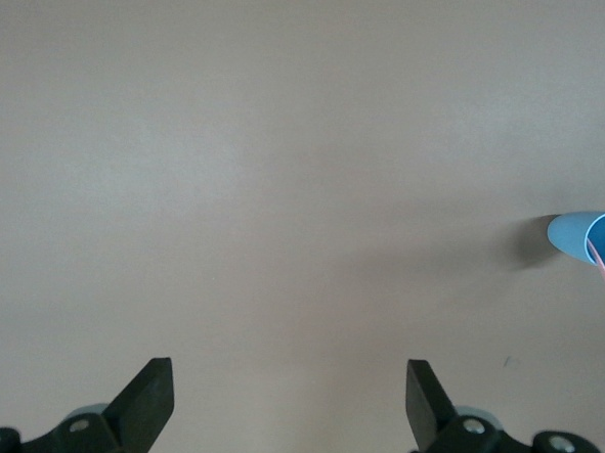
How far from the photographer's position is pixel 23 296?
0.632m

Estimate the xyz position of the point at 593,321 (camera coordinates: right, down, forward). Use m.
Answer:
(0.481, 0.158, 0.634)

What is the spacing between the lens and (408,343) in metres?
0.638

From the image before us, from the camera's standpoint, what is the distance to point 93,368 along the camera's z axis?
0.644 m

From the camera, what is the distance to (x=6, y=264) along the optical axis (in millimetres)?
626

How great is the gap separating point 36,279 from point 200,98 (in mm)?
383

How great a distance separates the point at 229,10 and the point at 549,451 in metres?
0.638

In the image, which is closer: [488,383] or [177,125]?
[177,125]

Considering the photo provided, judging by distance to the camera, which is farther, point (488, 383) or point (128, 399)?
point (488, 383)

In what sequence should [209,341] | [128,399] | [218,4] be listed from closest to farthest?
[128,399], [218,4], [209,341]

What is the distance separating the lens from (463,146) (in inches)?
23.78

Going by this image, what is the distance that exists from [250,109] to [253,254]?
21.9 centimetres

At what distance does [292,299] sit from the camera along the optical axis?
0.631 meters

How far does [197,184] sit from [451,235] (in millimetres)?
404

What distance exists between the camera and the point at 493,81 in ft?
1.946

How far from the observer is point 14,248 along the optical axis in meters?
0.624

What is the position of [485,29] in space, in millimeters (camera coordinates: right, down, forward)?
(274, -295, 585)

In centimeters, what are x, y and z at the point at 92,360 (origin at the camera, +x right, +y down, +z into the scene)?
(-33.9, 21.7, 64.3)

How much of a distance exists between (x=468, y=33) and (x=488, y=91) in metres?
0.091

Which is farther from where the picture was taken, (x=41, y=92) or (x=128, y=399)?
(x=41, y=92)

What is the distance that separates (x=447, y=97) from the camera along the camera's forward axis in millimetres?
596

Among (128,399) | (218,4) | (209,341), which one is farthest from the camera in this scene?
(209,341)

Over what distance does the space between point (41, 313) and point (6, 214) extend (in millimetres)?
163
